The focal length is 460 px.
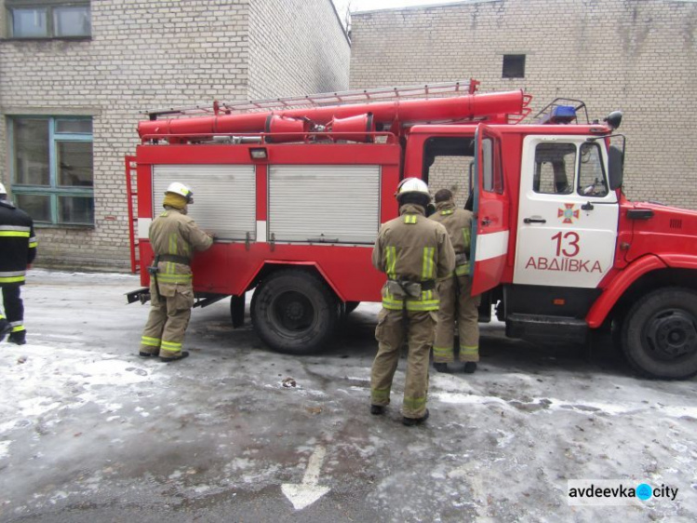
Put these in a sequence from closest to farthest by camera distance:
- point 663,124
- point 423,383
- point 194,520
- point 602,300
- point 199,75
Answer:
point 194,520
point 423,383
point 602,300
point 199,75
point 663,124

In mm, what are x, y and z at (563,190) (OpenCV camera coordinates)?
(2071, -686, 4436)

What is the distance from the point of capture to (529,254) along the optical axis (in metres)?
4.51

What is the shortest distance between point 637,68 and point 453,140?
8996 millimetres

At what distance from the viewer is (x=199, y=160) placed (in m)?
4.89

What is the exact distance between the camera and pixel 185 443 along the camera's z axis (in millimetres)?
3132

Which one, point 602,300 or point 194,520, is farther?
point 602,300

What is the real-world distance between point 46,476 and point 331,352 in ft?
9.47

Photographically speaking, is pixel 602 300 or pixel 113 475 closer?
pixel 113 475

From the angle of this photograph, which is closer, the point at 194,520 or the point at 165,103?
the point at 194,520

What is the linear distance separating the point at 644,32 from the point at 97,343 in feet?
42.1

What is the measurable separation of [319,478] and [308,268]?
7.98 ft

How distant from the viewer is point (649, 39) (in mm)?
10718

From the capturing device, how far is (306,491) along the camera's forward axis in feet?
8.70

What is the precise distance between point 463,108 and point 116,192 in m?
7.54

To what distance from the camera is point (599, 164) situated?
14.2ft

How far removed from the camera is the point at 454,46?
11.6 m

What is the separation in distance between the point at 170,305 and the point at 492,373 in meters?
3.29

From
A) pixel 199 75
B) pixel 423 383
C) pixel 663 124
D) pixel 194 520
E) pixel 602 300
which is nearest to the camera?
pixel 194 520

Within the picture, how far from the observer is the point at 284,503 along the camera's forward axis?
2.54m

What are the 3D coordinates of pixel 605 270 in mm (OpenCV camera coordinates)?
(2442, 84, 4377)

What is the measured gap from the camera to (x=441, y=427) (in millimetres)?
3415

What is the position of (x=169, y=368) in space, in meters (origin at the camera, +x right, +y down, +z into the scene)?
(-1.74, 1.04, 4.48)
